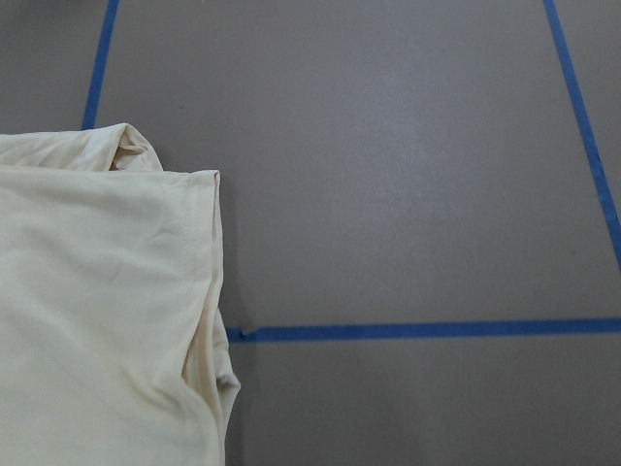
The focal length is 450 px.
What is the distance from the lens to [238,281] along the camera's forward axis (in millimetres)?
312

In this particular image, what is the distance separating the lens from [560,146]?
35.0 cm

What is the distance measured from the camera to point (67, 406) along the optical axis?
0.902ft

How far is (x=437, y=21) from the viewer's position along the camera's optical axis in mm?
401

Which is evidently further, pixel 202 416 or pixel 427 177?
pixel 427 177

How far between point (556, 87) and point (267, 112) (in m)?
0.240

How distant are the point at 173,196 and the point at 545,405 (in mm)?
288

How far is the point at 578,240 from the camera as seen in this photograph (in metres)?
0.320

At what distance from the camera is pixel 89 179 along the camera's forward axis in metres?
0.337

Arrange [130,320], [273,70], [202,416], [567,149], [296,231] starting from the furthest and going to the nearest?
[273,70] → [567,149] → [296,231] → [130,320] → [202,416]

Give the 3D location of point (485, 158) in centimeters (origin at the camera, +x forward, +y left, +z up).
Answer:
(34.7, -13.4, 5.6)

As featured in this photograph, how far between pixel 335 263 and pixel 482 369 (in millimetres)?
117

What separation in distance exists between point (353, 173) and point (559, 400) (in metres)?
0.204

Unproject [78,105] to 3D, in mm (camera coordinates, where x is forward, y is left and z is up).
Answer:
(371, 194, 105)

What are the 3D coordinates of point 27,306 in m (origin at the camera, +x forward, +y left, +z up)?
(0.295, 0.187, -0.049)

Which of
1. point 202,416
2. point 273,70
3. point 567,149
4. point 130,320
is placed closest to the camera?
point 202,416

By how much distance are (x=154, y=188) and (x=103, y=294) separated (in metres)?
0.085

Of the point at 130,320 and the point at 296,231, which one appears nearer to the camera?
the point at 130,320

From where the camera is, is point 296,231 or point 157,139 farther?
point 157,139

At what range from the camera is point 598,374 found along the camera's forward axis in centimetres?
28.5

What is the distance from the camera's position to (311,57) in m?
0.387

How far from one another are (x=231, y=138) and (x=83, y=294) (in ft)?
0.514

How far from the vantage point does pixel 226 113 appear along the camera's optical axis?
36.6 centimetres
